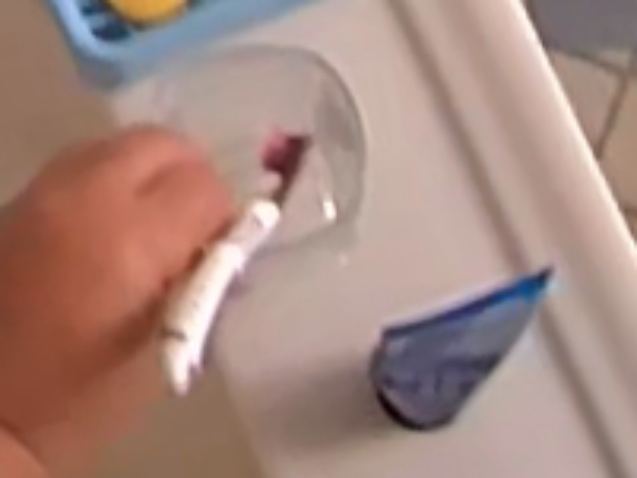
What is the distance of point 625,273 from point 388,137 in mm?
101

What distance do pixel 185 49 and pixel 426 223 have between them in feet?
0.361

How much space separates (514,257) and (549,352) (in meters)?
0.037

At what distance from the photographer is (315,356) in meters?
0.698

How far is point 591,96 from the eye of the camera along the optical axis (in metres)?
1.528

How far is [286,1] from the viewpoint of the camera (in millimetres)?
715

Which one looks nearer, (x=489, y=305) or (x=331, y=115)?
(x=489, y=305)

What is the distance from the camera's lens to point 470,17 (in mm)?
726

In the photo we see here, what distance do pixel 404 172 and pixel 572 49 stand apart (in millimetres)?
833

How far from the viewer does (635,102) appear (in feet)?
4.970

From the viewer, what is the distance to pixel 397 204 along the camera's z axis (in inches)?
28.23

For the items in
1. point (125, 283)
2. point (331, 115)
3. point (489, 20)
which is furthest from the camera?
point (489, 20)

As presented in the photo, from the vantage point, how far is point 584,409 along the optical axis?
694 mm

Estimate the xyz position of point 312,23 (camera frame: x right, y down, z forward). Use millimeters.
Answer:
(-2, -83, 737)

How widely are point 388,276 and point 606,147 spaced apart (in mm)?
845

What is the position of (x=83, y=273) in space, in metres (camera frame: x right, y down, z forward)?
(-0.069, 0.010, 0.561)

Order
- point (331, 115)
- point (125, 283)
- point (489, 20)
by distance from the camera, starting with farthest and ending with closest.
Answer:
point (489, 20) → point (331, 115) → point (125, 283)

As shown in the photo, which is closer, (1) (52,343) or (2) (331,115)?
(1) (52,343)

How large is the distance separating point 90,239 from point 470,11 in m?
0.221

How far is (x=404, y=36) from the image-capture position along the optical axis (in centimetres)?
73.0

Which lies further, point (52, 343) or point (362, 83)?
point (362, 83)

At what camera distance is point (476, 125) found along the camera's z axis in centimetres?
71.9

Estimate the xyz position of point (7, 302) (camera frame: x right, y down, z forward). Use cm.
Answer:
(-9.2, 1.9, 56.7)
